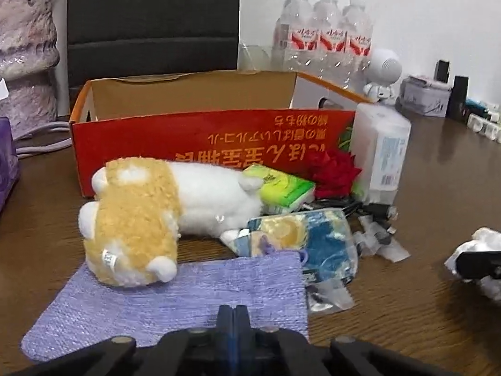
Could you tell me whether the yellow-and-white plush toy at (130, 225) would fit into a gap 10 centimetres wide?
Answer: yes
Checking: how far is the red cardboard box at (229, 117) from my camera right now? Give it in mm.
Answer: It's about 294 millimetres away.
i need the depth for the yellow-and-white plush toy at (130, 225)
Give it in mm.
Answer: Estimated at 177 millimetres.
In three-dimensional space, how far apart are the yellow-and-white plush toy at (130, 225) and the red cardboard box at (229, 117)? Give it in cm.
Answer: It comes to 15.8 centimetres.
